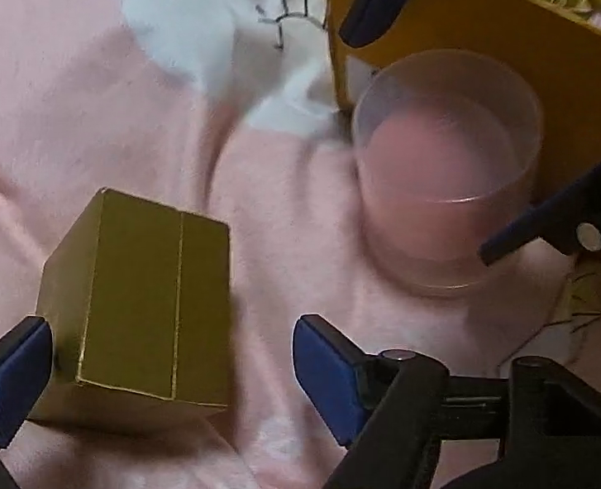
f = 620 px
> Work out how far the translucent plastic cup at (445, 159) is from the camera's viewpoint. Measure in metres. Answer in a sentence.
The camera is separated from the translucent plastic cup at (445, 159) by 0.177 m.
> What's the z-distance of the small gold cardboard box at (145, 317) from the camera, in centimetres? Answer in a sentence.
The small gold cardboard box at (145, 317) lies at roughly 15.9 cm from the camera.
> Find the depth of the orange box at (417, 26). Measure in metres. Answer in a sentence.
Seen from the camera, the orange box at (417, 26) lies at a depth of 0.194 m.
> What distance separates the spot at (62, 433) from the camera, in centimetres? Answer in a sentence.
The spot at (62, 433) lies at roughly 17.9 cm from the camera.
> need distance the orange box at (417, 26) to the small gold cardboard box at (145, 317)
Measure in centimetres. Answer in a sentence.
The distance from the orange box at (417, 26) to the small gold cardboard box at (145, 317) is 12.7 cm.
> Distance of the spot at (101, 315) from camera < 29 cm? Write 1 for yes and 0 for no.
1
